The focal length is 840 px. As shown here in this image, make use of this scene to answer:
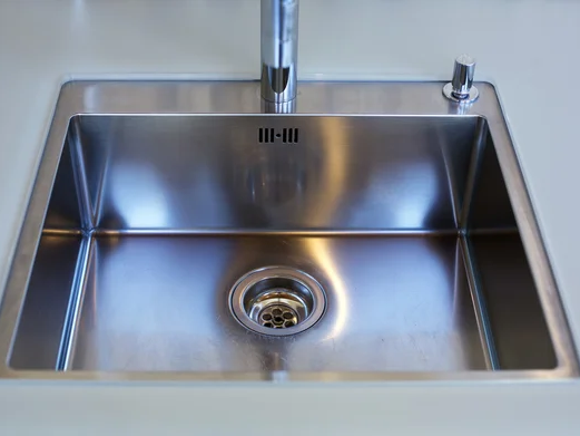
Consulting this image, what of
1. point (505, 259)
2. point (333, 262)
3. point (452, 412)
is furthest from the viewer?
point (333, 262)

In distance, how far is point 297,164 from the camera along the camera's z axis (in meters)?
1.14

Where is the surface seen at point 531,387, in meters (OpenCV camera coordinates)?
(0.22, 0.15, 0.76)

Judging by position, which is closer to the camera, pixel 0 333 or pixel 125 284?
pixel 0 333

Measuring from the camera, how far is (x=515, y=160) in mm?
1008

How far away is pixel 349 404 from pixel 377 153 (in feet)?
1.53

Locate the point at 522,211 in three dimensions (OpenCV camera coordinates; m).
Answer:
(0.26, -0.01, 0.94)

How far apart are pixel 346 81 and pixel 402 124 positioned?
0.10 m

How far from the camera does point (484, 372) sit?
2.52ft

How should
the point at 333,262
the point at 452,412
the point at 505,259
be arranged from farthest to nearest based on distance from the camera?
the point at 333,262
the point at 505,259
the point at 452,412

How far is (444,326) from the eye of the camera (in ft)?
3.46

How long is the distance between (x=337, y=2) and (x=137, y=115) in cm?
38

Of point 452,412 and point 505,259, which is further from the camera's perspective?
point 505,259

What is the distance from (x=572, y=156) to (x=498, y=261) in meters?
0.15

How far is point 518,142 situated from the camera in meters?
1.03

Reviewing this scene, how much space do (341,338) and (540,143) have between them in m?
0.34

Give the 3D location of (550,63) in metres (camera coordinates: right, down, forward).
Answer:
(0.36, -0.21, 1.17)

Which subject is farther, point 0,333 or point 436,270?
point 436,270

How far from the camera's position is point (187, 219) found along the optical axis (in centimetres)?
118

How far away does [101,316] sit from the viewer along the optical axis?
1.05 metres

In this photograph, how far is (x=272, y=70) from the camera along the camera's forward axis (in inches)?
41.8

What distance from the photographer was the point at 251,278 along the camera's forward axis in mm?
1144

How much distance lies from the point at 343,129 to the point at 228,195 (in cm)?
19
